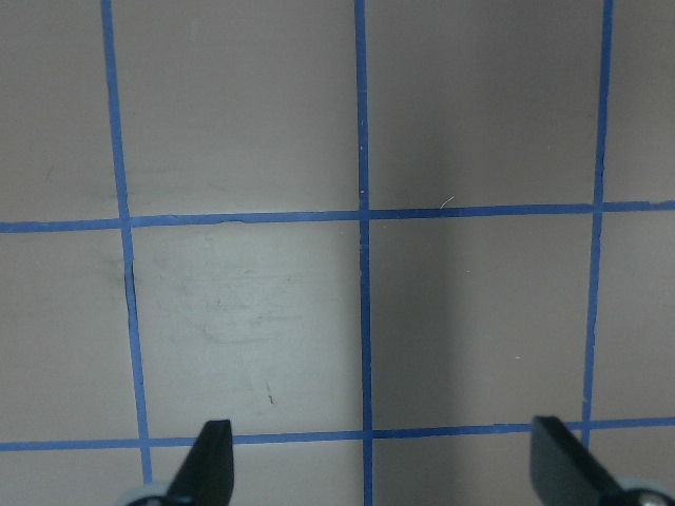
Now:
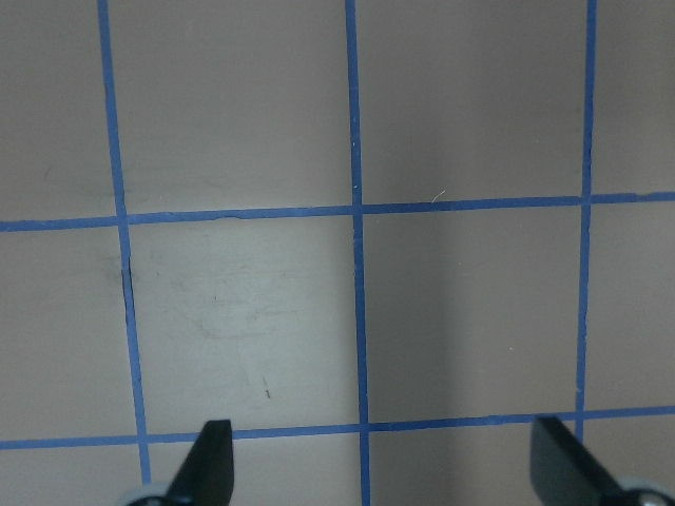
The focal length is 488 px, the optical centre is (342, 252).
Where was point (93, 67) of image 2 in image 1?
[96, 67]
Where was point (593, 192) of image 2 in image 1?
[605, 200]
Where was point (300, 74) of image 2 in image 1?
[307, 76]
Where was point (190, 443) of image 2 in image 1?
[191, 445]
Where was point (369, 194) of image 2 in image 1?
[376, 199]
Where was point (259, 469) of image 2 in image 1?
[262, 475]
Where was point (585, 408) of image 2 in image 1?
[592, 418]
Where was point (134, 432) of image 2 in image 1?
[136, 436]
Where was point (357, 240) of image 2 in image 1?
[363, 246]
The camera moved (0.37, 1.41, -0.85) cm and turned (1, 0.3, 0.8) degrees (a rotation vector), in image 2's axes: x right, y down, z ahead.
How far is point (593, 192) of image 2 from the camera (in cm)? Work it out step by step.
Match in image 1: (605, 200)
Lens distortion: small
Without the rotation = (605, 200) rotated by (-1, -0.3, -0.8) degrees = (601, 205)
Disparity in y = 205 - 192 = 13 px
Pixels from centre = 205 - 252 = -47 px
Depth = (focal length * move down - pixels from centre * move ahead) / disparity = (488 * 1.41 - (-47) * (-0.85)) / 13 = (688.08 - 39.95) / 13 = 648.13 / 13 = 49.9 cm
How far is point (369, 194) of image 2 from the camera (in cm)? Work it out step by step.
Match in image 1: (376, 199)
Lens distortion: small
Without the rotation = (376, 199) rotated by (-1, -0.3, -0.8) degrees = (373, 207)
Disparity in y = 207 - 194 = 13 px
Pixels from centre = 207 - 252 = -45 px
Depth = (focal length * move down - pixels from centre * move ahead) / disparity = (488 * 1.41 - (-45) * (-0.85)) / 13 = (688.08 - 38.25) / 13 = 649.83 / 13 = 50.0 cm
